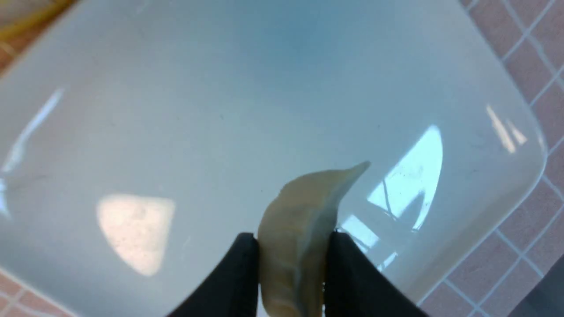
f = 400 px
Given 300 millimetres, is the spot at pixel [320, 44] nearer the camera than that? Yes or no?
Yes
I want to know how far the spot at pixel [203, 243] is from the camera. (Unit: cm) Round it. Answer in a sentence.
The z-distance from the camera to the spot at pixel [203, 243] is 20 centimetres.
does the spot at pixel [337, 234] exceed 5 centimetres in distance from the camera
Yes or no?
Yes
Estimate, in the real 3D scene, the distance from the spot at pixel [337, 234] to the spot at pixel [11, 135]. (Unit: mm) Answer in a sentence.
Measured point to point, the spot at pixel [337, 234] and the spot at pixel [11, 135] are 138 millimetres apart.
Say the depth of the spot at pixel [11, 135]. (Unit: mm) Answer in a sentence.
In this image, the depth of the spot at pixel [11, 135] is roughly 161 millimetres.
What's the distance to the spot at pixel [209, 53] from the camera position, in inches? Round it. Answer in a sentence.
Looking through the camera, the spot at pixel [209, 53] is about 7 inches away.
